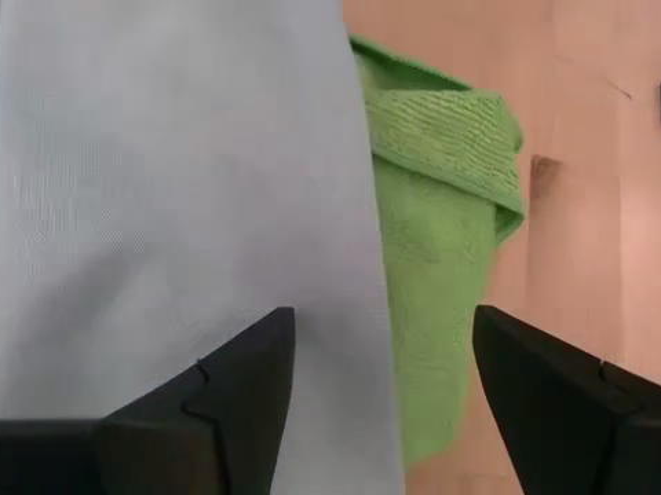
> What's the depth of point 58,308 in this frame?
approx. 10.6cm
> From where this photo was taken, how far away is point 470,299?
approx. 14.3cm
> From where this photo was taken, how far away is point 241,358?
approx. 7.7cm
> From point 58,308, how far is point 306,358?
approx. 6.0cm
> How far off is point 248,68 from whoever took this picture?
approx. 12.8cm
> How far does point 36,147 lie from the point of view of this shot?
approx. 11.4cm
> Camera-to-point 306,358 range?
approx. 11.6cm
> distance camera point 77,51
approx. 12.1cm
